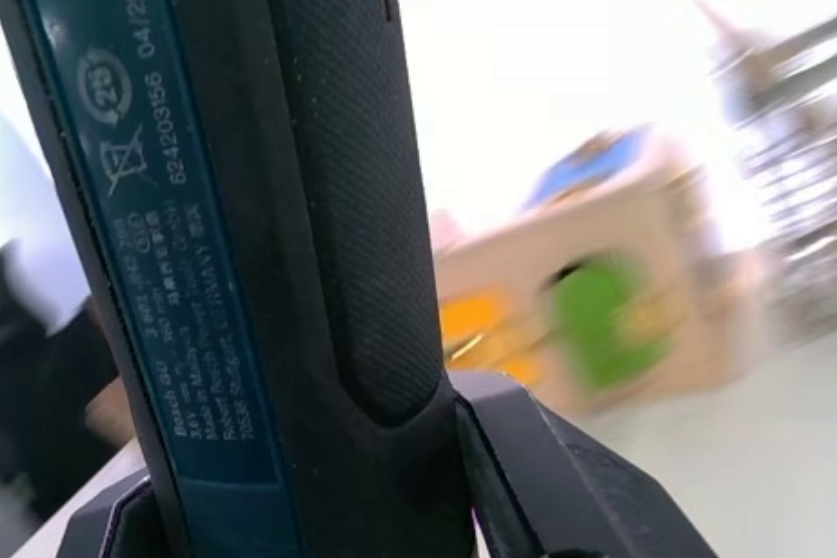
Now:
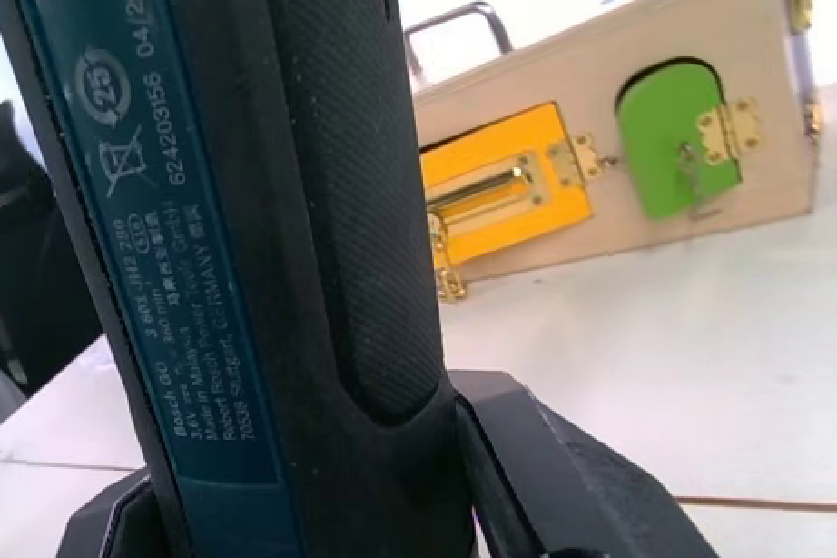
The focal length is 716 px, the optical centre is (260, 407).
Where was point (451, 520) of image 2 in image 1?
on the gripper
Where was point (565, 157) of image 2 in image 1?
[512, 331]
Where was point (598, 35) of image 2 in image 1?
[520, 233]
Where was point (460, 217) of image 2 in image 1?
hidden
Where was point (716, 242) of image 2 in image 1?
[652, 406]
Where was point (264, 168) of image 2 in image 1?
on the gripper
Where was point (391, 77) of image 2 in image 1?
on the gripper
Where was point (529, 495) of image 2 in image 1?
on the gripper
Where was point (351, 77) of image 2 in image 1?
on the gripper
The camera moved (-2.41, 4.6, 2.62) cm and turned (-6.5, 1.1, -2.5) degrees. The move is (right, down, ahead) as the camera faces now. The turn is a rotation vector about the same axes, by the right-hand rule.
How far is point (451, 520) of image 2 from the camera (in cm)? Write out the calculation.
Match in image 1: it moves with the camera, so can't triangulate
Depth by eye ~ 7.8 cm
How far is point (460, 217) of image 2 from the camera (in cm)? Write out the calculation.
Match in image 1: hidden, so can't triangulate
Depth by eye ~ 38.5 cm
